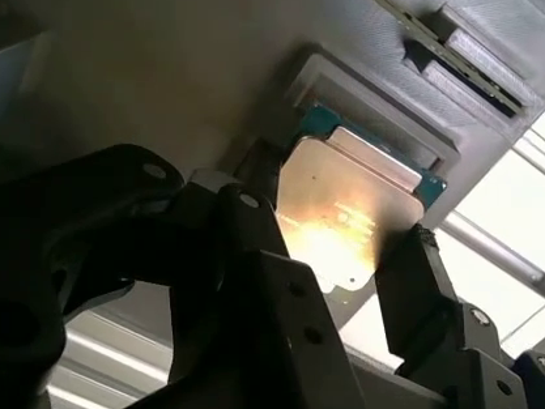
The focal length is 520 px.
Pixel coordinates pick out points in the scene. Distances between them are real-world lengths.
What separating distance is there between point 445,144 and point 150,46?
0.314 ft

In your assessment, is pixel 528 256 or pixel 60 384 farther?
pixel 60 384

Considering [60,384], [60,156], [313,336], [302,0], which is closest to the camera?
[313,336]

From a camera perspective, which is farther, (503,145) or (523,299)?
(523,299)

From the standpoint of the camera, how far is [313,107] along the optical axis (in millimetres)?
134

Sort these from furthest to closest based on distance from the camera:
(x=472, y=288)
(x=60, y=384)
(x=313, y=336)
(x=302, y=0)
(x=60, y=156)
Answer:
(x=60, y=384)
(x=472, y=288)
(x=60, y=156)
(x=302, y=0)
(x=313, y=336)

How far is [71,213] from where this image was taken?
0.300ft

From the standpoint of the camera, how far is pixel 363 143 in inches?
5.41

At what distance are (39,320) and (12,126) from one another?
0.436ft

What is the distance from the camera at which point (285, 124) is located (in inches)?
6.77

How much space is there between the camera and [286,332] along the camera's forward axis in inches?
2.93

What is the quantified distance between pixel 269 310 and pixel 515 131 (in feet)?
0.340

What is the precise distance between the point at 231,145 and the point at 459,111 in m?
0.076

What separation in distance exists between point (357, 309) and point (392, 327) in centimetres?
7.2

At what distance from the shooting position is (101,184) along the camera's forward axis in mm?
102

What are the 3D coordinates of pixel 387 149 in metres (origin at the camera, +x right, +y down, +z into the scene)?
(0.031, -0.015, 0.139)

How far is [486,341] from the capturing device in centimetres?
10.8

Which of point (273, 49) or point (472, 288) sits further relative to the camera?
point (472, 288)

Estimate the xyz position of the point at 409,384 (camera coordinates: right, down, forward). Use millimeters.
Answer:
(24, 31, 87)

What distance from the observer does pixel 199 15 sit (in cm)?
15.8

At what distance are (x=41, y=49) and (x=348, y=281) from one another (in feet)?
0.386

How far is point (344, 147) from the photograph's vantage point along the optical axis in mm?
138

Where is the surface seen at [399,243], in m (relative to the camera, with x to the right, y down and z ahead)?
(0.037, 0.012, 0.149)
